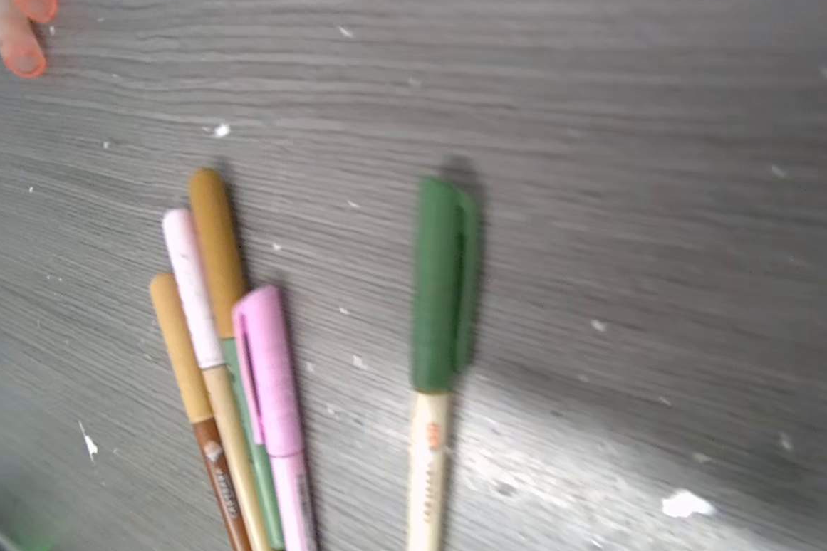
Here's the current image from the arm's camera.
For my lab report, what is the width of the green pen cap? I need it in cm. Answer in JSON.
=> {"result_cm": 2}
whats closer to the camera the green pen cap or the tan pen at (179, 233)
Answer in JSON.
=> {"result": "green pen cap"}
